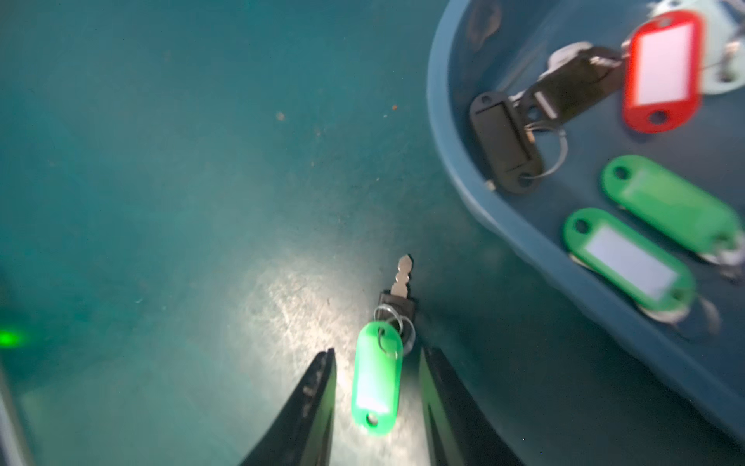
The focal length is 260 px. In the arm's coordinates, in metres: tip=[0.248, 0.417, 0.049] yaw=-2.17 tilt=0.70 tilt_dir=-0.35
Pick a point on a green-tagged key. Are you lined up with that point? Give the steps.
Green-tagged key: at (376, 387)
Going straight down, the gripper lands at: (390, 362)
Gap right in the picture ≈ -0.006 m
Gap up in the picture ≈ -0.009 m
Picture right, in the arm's axes = (cos(yaw), sin(yaw)) = (cos(-2.17), sin(-2.17)) = (-0.564, -0.826)
Picture up, in the arm's axes = (-sin(yaw), cos(yaw)) = (0.826, -0.564)
Move = gap right × picture right + gap up × picture up = -0.006 × (-0.564, -0.826) + (-0.009) × (0.826, -0.564) = (-0.004, 0.010) m
Goal = tip + move = (0.248, 0.417) + (-0.004, 0.010) = (0.244, 0.427) m
Length of the move = √((-0.004)² + 0.010²) = 0.011 m
Lined up (within 0.02 m)? 0.011 < 0.02, so yes
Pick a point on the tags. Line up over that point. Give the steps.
Tags: at (660, 73)
Going straight down, the gripper lands at: (390, 362)
Gap right in the picture ≈ 0.118 m
Gap up in the picture ≈ 0.114 m
Picture right, in the arm's axes = (cos(yaw), sin(yaw)) = (cos(-2.17), sin(-2.17)) = (-0.564, -0.826)
Picture up, in the arm's axes = (-sin(yaw), cos(yaw)) = (0.826, -0.564)
Move = gap right × picture right + gap up × picture up = 0.118 × (-0.564, -0.826) + 0.114 × (0.826, -0.564) = (0.028, -0.162) m
Goal = tip + move = (0.248, 0.417) + (0.028, -0.162) = (0.276, 0.255) m
Length of the move = √(0.028² + (-0.162)²) = 0.164 m
Lined up to begin with (within 0.02 m)? 0.164 ≥ 0.02, so no
